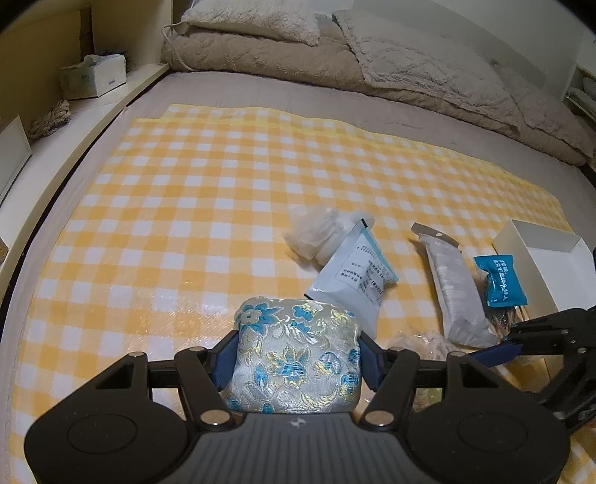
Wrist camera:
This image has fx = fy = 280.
What's the z-distance of the point at x=386, y=400 from the camera? [m] Answer: In this image, the depth of the point at x=386, y=400 is roughly 0.067 m.
Which is at a greater distance from the camera, the point at x=379, y=88 or the point at x=214, y=283? Answer: Given the point at x=379, y=88 and the point at x=214, y=283, the farther one from the lens is the point at x=379, y=88.
Depth of the point at x=243, y=175 from the viewer? [m] Answer: The depth of the point at x=243, y=175 is 0.308 m.
what depth is the point at x=463, y=379 at
[m] Answer: From the viewpoint of this photo, the point at x=463, y=379 is 0.079 m away.
Is the point at x=208, y=45 nearer the camera than the point at x=402, y=381 is? Answer: No
How long would a straight line from the point at x=402, y=381 to the point at x=243, y=175 be? [m] Answer: The segment joining the point at x=402, y=381 and the point at x=243, y=175 has a length of 0.290 m.
